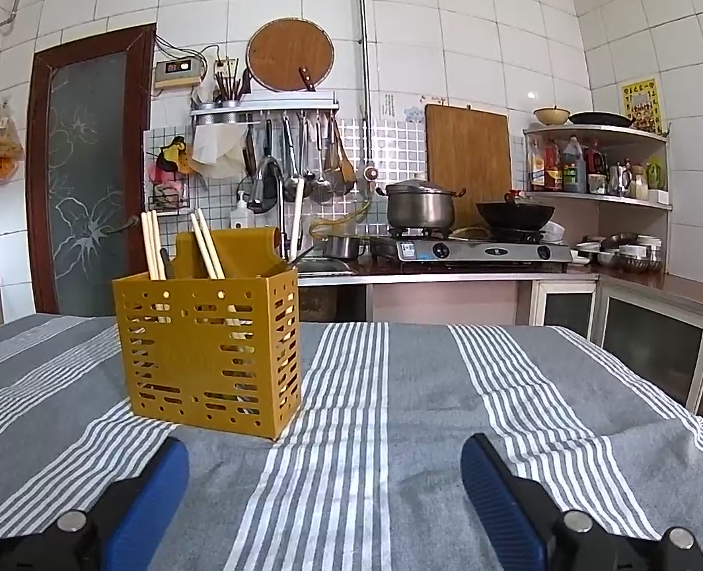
Looking at this photo, what's the depth of the stove located at (474, 254)?
A) 1289 millimeters
B) 2893 millimeters
C) 1931 millimeters
D) 4334 millimeters

A) 1289 millimeters

Is it the spot at (420, 466) or the spot at (244, 427) that's farther from the camera?
A) the spot at (420, 466)
B) the spot at (244, 427)

B) the spot at (244, 427)

what is distance of the spot at (131, 147) to the camera
A) 1476 millimeters
B) 5710 millimeters
C) 3638 millimeters
D) 2317 millimeters

A) 1476 millimeters

